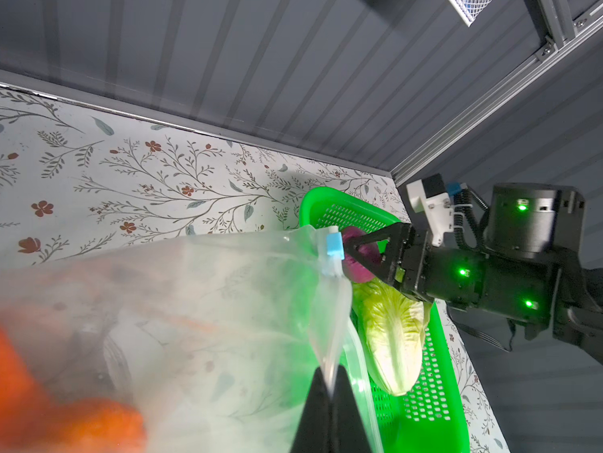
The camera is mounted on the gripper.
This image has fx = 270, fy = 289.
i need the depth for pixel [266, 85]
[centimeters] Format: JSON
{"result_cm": 46.9}
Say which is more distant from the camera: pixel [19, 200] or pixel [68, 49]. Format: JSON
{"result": "pixel [68, 49]"}
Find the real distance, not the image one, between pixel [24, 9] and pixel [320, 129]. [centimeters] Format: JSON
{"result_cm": 43.2}
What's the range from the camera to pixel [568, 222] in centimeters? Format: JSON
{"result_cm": 20.4}
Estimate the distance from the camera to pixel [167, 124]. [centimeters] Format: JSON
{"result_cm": 44.2}
